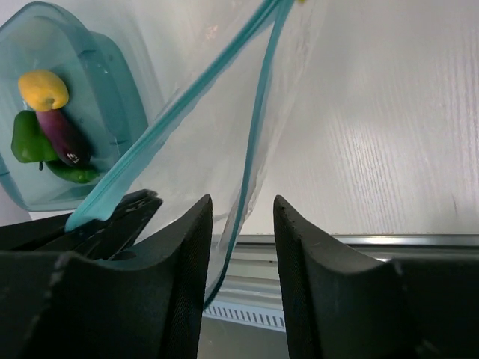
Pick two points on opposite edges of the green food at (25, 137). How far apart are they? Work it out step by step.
True size ≈ 8.9 cm
Endpoints: (15, 118), (41, 165)
Size in pixels = √((41 − 15)² + (165 − 118)²) = 54 px
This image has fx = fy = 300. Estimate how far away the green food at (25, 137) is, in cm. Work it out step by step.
Distance from the camera = focal length × true size / size in pixels = 300 × 8.9 / 54 = 49.4 cm
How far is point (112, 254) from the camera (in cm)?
16.1
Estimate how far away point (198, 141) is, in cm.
39.4
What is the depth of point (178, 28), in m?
0.360
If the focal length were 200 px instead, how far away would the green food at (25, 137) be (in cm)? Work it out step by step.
Distance from the camera = focal length × true size / size in pixels = 200 × 8.9 / 54 = 33.0 cm
